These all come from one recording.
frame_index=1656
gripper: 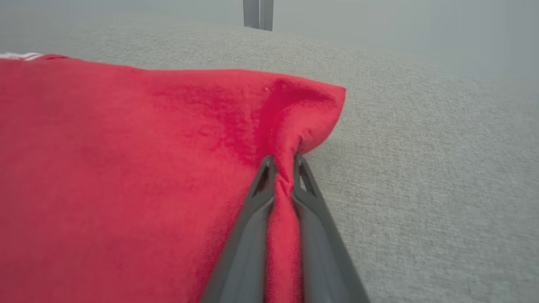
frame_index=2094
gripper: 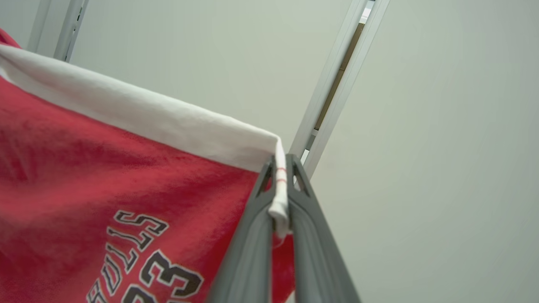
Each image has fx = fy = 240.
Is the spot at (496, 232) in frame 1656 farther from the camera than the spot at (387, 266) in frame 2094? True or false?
False.
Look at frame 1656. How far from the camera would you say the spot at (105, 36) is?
24.7 centimeters.
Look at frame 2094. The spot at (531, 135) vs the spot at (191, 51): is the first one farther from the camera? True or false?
False.
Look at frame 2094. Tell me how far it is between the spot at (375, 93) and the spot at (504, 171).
32.0 centimeters.
